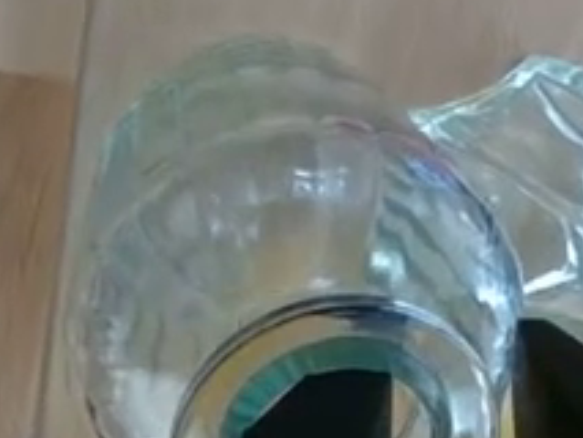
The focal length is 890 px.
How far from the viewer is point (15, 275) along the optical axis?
322 mm

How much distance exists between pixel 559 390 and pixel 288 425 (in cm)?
2.7

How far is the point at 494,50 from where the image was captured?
0.20 metres

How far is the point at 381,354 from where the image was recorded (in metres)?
0.10

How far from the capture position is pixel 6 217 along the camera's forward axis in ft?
1.04

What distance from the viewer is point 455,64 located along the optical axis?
0.19 meters

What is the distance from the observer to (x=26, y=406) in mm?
334

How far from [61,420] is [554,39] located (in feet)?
0.45

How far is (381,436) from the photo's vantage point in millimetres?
82

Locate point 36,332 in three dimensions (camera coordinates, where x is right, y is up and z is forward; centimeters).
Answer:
(-9.1, -4.1, 32.9)

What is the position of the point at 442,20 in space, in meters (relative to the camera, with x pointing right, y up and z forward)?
(0.033, 0.043, 0.191)

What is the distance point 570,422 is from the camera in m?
0.08

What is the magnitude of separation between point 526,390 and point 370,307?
0.064ft

